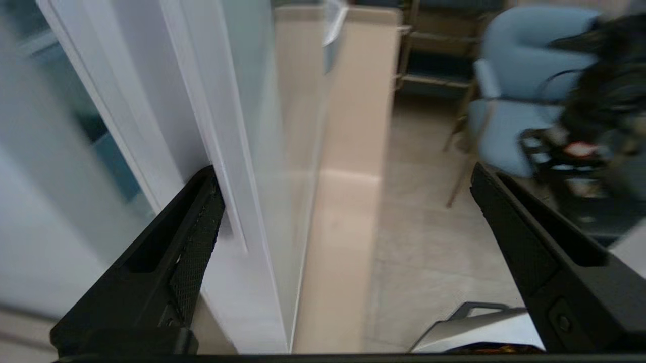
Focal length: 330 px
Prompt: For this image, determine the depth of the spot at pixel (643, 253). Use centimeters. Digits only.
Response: 39.7

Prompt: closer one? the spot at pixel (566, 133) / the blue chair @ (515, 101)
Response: spot at pixel (566, 133)

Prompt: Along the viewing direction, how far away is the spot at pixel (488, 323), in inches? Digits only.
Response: 37.5

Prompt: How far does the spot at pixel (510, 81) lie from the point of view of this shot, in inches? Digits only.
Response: 60.4

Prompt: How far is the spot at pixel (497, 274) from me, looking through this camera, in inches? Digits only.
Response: 55.6

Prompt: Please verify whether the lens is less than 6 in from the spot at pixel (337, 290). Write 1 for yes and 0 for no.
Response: 0

